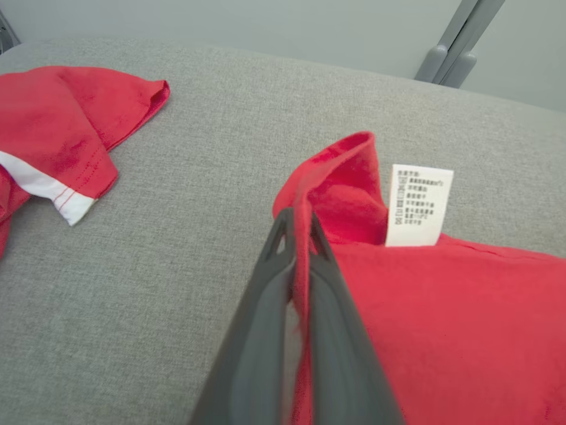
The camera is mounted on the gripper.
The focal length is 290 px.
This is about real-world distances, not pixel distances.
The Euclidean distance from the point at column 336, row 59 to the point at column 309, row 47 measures 7.0 cm.
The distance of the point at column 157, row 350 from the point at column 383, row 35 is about 68.2 cm.
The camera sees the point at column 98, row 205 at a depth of 18.6 cm.
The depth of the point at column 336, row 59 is 64.0 cm.
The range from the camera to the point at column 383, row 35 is 58.5 cm.
